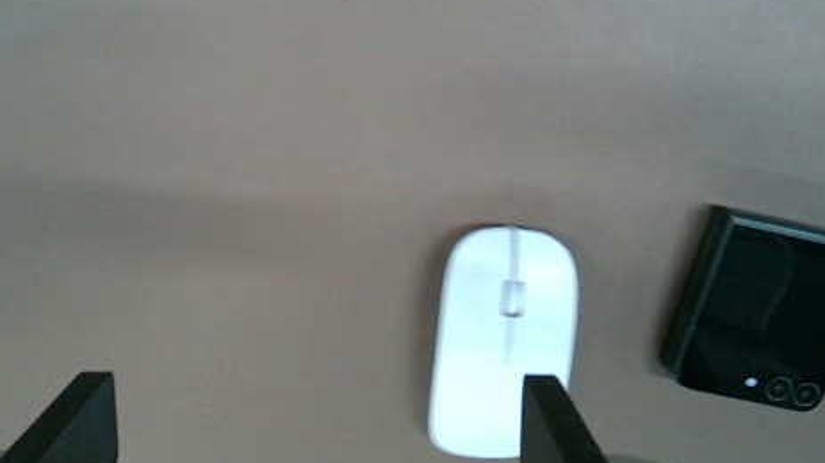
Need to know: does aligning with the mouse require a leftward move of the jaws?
no
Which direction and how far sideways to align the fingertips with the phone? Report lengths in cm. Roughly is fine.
right 19
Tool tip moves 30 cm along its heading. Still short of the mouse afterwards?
no
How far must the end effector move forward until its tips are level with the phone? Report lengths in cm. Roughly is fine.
13
